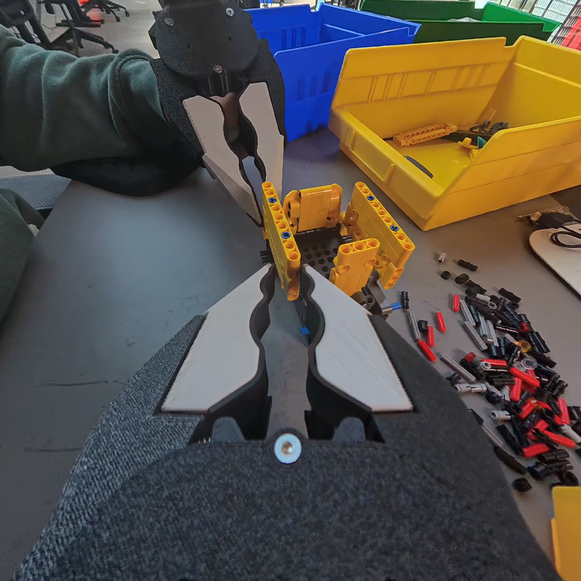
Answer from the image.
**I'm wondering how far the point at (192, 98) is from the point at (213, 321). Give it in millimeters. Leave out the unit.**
180

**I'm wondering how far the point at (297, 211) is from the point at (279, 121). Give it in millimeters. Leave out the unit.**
72

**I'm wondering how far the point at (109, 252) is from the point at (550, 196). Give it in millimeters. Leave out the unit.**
502

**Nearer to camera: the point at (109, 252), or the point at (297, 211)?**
point at (297, 211)

